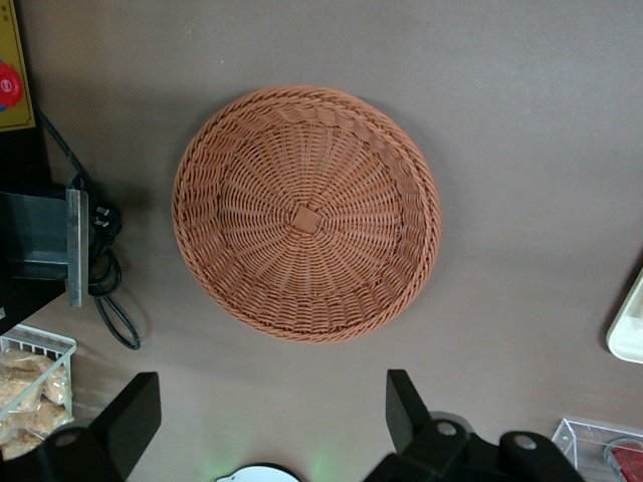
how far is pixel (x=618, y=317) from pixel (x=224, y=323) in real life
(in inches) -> 19.7
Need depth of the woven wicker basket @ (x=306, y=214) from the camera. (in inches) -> 17.7
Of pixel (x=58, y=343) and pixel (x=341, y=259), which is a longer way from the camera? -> pixel (x=58, y=343)
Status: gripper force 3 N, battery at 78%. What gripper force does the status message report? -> The reported gripper force is 3 N.
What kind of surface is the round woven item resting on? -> It is resting on a plain, smooth grey surface.
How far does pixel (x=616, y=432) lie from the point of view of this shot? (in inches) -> 21.3
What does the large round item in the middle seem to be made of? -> Woven wicker or a similar material
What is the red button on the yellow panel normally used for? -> Stopping a machine in an emergency
